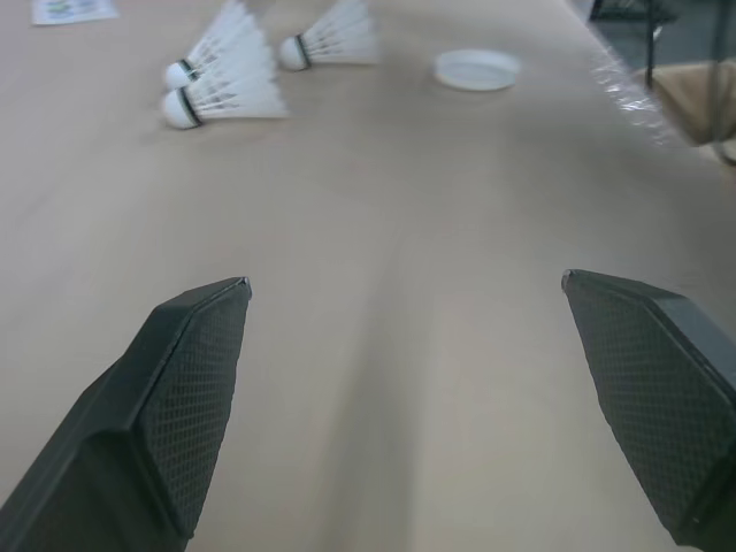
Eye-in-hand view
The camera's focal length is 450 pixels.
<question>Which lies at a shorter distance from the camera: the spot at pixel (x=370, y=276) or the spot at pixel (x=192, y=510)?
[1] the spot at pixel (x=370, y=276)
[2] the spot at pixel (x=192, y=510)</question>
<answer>[2] the spot at pixel (x=192, y=510)</answer>
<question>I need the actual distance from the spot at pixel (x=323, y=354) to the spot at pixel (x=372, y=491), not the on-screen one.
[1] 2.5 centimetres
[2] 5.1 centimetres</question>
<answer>[2] 5.1 centimetres</answer>
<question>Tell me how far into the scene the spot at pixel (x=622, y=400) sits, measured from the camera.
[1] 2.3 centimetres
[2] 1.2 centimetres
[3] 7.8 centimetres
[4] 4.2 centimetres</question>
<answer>[3] 7.8 centimetres</answer>
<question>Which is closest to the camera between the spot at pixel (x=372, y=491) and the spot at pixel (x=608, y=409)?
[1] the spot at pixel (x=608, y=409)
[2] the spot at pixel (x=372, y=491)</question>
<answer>[1] the spot at pixel (x=608, y=409)</answer>
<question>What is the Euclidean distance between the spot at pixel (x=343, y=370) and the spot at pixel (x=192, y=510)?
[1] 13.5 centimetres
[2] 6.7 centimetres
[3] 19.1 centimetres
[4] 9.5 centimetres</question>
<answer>[4] 9.5 centimetres</answer>
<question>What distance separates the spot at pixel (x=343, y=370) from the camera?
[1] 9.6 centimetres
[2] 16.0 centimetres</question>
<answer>[2] 16.0 centimetres</answer>
